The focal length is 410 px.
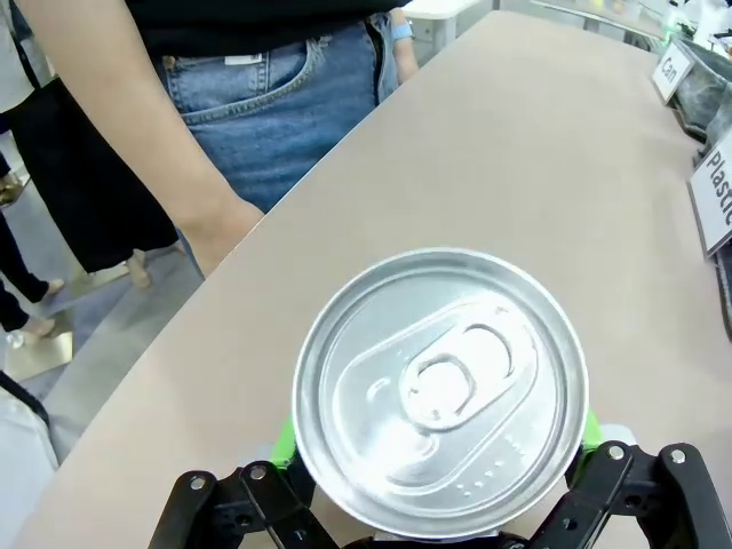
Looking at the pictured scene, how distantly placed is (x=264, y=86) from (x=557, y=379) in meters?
0.353

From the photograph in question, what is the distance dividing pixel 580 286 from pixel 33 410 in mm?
1526

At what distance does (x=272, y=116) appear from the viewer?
0.369m

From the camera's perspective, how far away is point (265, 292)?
0.248m

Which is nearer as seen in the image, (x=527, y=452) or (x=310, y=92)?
(x=527, y=452)

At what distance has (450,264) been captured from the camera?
11.1 centimetres

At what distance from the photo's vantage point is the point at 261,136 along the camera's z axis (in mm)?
374

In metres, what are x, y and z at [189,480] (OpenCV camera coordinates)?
(-0.044, 0.050, 0.088)

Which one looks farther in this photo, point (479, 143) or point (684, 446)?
point (479, 143)

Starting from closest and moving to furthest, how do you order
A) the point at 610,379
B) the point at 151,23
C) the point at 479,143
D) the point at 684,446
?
1. the point at 684,446
2. the point at 610,379
3. the point at 151,23
4. the point at 479,143

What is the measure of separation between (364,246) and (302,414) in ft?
0.590

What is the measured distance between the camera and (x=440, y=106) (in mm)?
394

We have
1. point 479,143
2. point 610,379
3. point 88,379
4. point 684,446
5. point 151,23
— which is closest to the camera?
point 684,446

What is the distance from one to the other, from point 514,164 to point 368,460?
300mm

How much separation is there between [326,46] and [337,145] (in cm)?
11.2

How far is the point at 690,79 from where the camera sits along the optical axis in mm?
366

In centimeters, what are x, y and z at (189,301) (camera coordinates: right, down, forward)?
(-11.3, 1.3, 24.6)

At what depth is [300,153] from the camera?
40.4 centimetres

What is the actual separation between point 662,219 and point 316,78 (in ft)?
1.125

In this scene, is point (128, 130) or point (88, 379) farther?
point (88, 379)

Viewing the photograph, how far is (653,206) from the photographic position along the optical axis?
29.1 cm

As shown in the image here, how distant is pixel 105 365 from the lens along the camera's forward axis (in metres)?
1.209

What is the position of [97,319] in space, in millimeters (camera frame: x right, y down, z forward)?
(-1021, 146, 1336)
